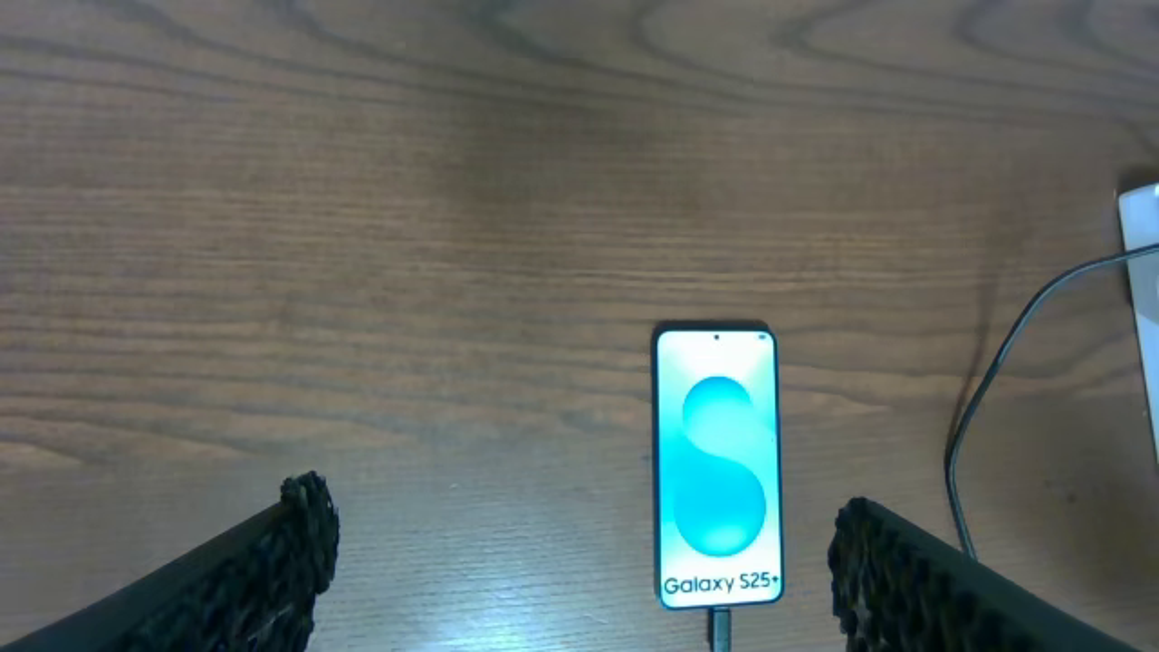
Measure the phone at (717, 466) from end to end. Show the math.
True span ~ 16.1 cm
Edge pixels: (714, 323), (720, 606)
Span in pixels = sqrt((720 - 714)**2 + (606 - 323)**2) = 283 px
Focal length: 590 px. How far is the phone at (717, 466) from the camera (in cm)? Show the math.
Depth = focal length * true span / span in pixels = 590 * 16.1 / 283 = 33.6 cm
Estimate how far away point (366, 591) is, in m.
0.31
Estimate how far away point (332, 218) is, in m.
0.32
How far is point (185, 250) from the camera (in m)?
0.31
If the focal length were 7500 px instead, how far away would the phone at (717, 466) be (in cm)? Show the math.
Depth = focal length * true span / span in pixels = 7500 * 16.1 / 283 = 426.7 cm
